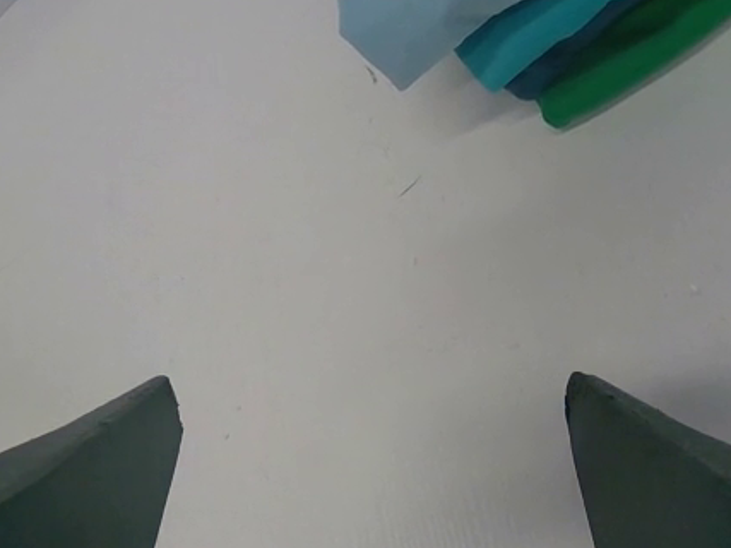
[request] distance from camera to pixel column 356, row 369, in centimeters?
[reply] Approximately 30.4 cm.
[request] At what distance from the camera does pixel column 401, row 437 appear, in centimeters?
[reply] Looks like 28.2 cm.
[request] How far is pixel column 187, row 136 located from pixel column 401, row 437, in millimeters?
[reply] They're about 239 mm apart.
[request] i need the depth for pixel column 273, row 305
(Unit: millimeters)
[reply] Looks like 343 mm.
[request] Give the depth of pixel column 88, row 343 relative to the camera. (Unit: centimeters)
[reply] Somewhere near 43.4 cm.
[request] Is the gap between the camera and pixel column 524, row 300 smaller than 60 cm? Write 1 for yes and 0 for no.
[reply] 1
